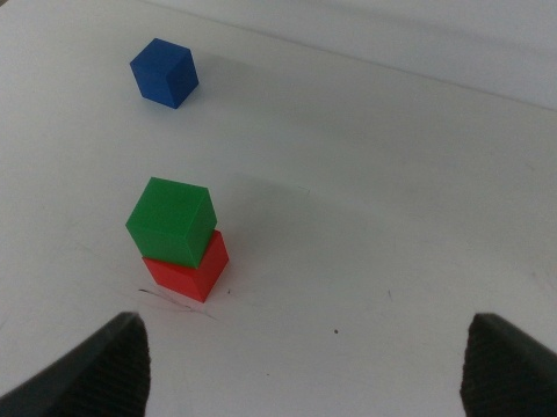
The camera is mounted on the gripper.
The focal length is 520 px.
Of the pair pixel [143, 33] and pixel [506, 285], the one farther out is pixel [143, 33].
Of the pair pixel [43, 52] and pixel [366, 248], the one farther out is pixel [43, 52].
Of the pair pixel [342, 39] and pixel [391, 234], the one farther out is pixel [342, 39].
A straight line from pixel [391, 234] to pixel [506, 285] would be 10.9 cm long.
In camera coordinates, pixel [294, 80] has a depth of 65.2 cm.
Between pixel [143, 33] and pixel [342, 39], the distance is 28.6 cm.
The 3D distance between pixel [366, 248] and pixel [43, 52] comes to 53.2 cm.
